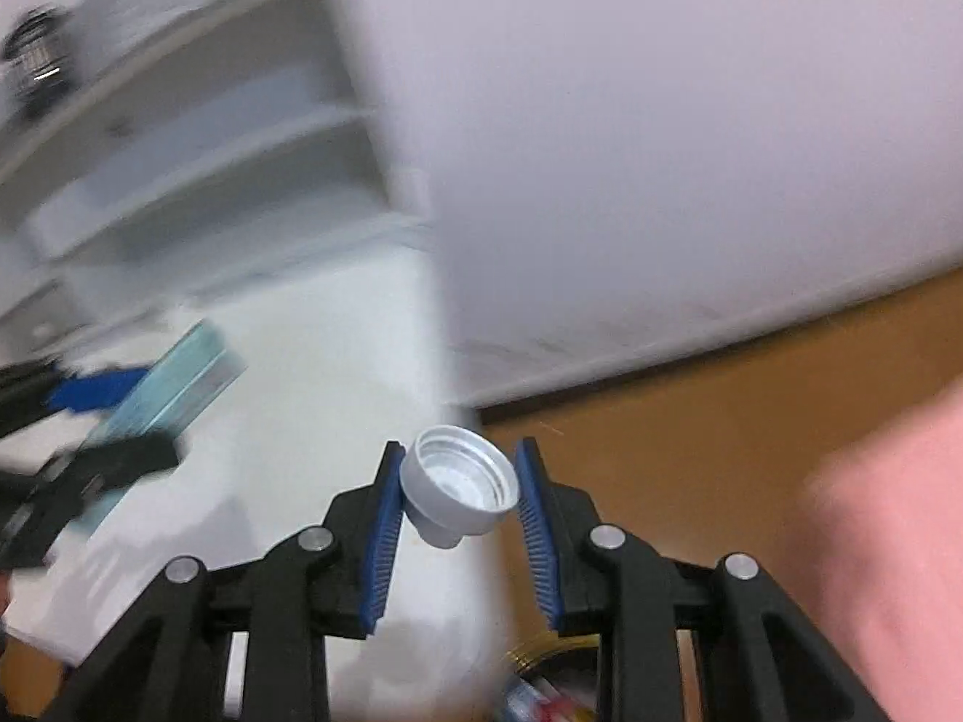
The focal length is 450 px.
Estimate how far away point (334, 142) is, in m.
0.53
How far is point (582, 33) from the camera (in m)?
0.47
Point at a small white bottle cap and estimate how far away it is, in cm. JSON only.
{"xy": [459, 489], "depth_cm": 11.1}
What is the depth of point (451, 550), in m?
0.20
